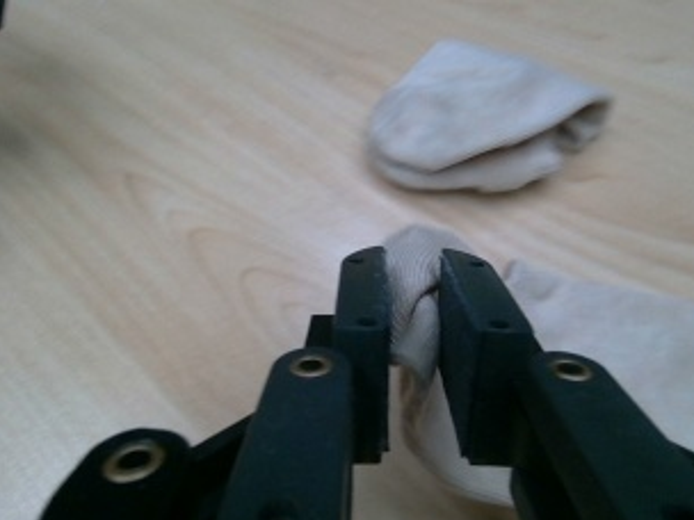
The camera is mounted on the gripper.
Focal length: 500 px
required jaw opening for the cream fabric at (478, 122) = 8.3 cm
